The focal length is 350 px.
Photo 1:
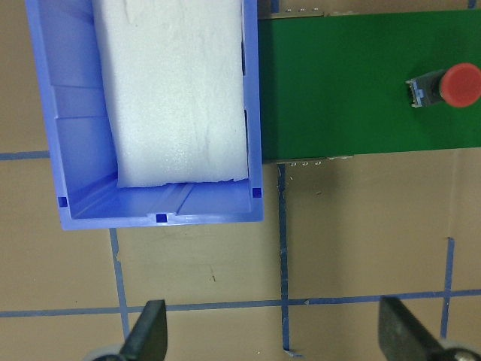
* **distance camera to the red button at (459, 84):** 33.0 cm
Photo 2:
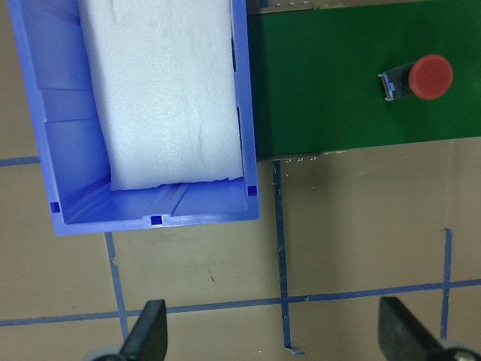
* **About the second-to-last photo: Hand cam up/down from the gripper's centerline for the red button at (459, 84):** Up
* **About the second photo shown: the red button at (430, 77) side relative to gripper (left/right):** Right
